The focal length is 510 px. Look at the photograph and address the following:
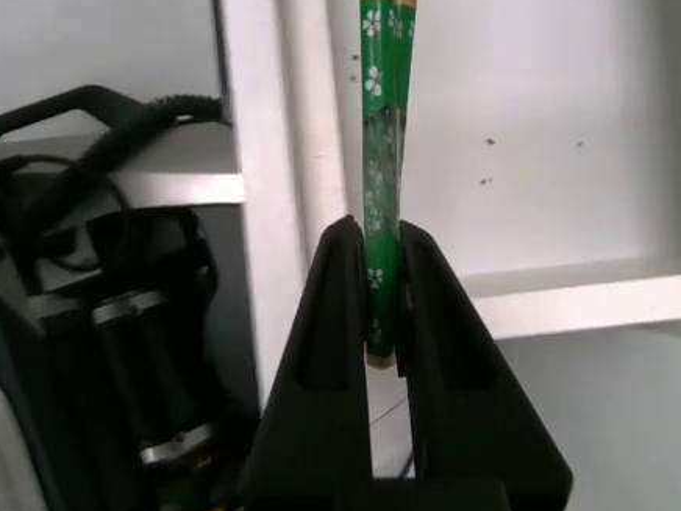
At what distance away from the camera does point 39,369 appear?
0.823 ft

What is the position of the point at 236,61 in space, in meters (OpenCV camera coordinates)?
(-0.036, -0.067, 0.176)

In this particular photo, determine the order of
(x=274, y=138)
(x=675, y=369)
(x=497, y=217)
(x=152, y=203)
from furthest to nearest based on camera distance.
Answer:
(x=152, y=203)
(x=497, y=217)
(x=675, y=369)
(x=274, y=138)

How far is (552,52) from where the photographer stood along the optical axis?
33.0 centimetres

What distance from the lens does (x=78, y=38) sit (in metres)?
0.758

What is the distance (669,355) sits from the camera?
284 millimetres

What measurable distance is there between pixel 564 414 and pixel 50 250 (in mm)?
503

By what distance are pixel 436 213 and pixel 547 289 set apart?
13.9cm

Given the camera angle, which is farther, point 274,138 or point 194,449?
point 194,449

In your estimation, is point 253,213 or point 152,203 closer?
point 253,213

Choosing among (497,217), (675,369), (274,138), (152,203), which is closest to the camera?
(274,138)

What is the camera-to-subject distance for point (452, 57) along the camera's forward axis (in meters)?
0.333

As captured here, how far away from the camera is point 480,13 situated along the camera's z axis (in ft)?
1.089

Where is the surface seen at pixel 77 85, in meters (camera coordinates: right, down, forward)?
(-0.395, -0.256, 0.759)

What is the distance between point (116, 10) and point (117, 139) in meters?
0.396

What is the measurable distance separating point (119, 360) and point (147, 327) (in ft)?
0.139

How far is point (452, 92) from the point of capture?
13.12 inches

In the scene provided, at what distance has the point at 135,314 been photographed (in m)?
0.523

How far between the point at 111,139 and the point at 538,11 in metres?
0.378

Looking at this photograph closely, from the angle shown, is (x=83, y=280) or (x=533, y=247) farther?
(x=83, y=280)

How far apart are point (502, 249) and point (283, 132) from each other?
0.664 feet

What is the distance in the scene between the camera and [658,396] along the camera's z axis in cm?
29.8

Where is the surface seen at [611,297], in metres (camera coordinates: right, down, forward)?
(0.107, 0.017, 0.202)
